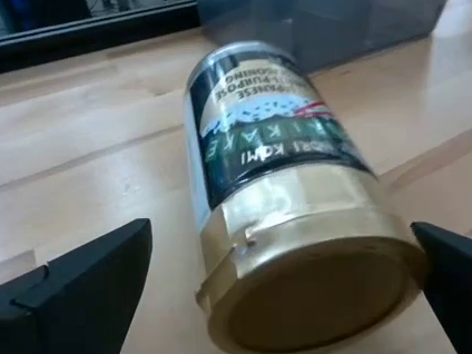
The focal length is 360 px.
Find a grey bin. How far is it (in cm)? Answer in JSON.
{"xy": [333, 13], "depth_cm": 22.4}
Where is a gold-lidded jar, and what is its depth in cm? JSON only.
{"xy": [316, 265], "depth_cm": 7.9}
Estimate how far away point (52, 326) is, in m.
0.06
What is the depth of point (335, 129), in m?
0.11
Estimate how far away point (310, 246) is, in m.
0.08
